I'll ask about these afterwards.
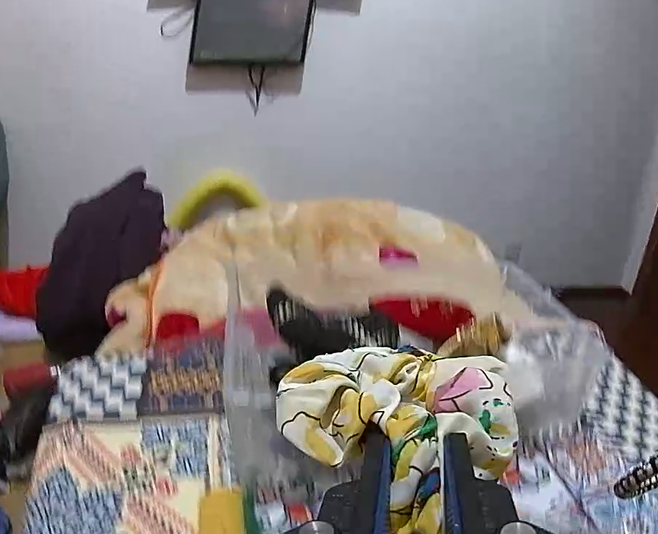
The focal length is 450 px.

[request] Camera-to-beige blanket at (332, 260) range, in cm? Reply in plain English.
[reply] Roughly 86.1 cm from the viewpoint.
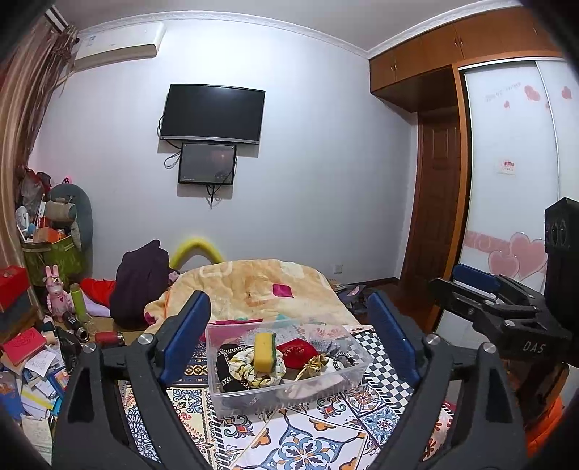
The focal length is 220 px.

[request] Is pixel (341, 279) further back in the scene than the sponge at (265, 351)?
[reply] Yes.
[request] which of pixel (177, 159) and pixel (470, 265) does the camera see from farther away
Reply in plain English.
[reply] Pixel (177, 159) is farther.
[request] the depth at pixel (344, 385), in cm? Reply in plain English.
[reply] About 30.5 cm from the camera.
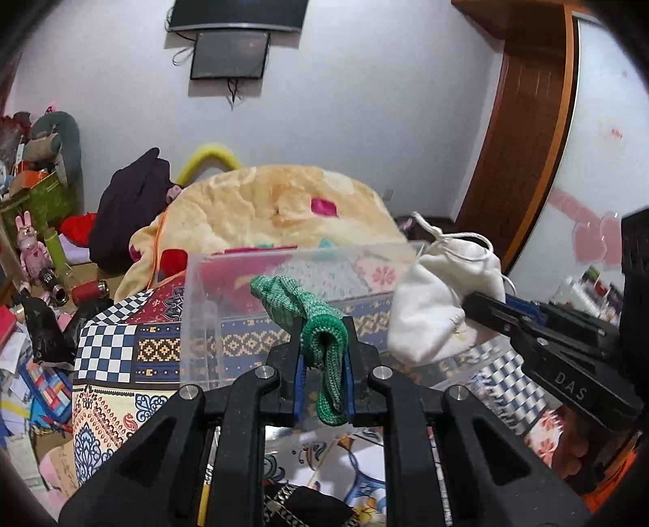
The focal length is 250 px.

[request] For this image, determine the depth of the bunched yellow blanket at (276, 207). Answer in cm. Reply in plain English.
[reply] I'd say 68.7 cm.
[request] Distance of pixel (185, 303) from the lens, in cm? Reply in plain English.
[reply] Somewhere near 15.6 cm.
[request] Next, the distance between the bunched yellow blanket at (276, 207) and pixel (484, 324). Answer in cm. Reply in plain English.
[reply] Around 63.4 cm.
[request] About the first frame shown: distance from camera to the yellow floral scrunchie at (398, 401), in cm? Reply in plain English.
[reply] I'd say 13.1 cm.
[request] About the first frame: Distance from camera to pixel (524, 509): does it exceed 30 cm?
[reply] No.
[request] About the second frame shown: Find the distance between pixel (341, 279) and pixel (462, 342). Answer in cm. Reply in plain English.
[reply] approx 133.7 cm
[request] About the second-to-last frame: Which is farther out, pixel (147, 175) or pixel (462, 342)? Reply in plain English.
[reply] pixel (147, 175)
